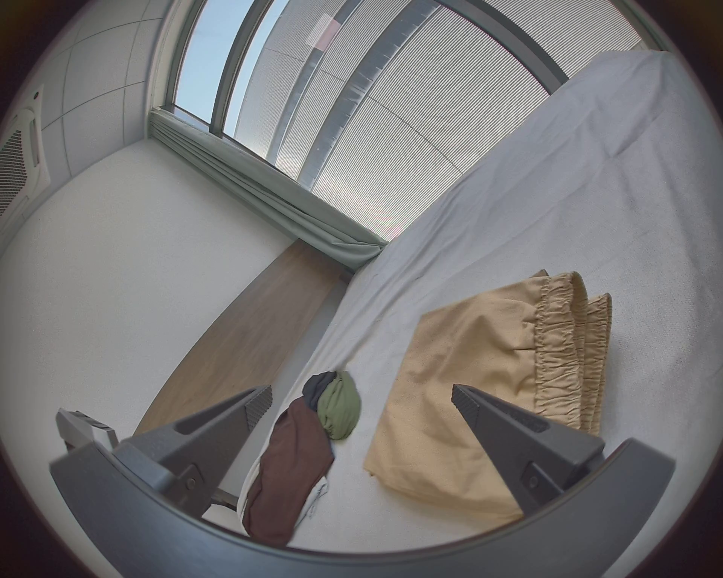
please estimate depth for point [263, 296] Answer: 97.8 centimetres or so.
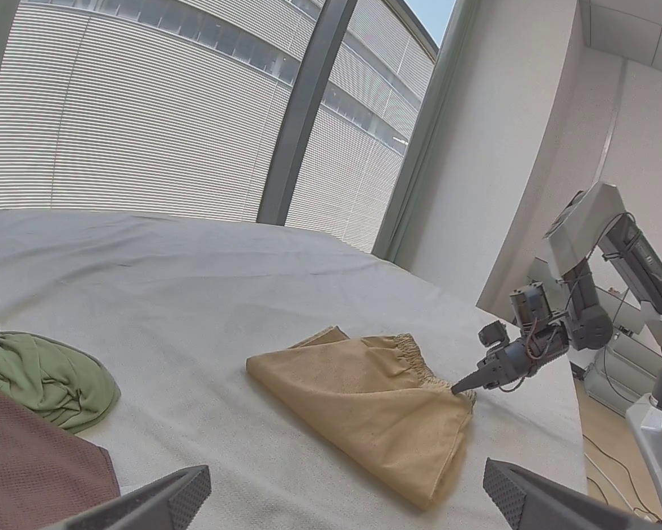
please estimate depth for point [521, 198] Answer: 183.5 centimetres or so.
